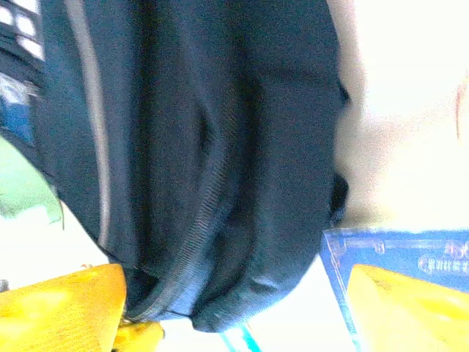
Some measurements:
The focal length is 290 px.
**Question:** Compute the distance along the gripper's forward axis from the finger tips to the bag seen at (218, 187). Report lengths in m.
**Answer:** 0.041 metres

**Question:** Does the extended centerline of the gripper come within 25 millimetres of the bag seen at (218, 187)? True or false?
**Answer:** true

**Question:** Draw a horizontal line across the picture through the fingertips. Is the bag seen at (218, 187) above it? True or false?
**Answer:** true

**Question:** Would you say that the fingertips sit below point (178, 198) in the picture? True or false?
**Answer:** true

